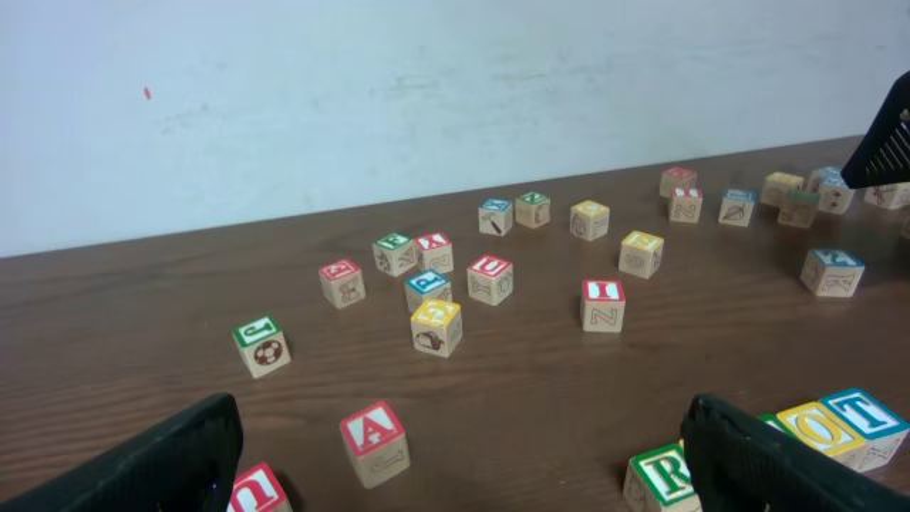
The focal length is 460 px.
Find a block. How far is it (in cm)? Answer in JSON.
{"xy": [374, 435], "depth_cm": 26.0}
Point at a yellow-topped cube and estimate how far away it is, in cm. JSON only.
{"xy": [643, 246], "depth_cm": 41.7}
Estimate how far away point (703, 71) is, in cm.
63.1
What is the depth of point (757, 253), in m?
0.451
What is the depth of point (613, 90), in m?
0.618
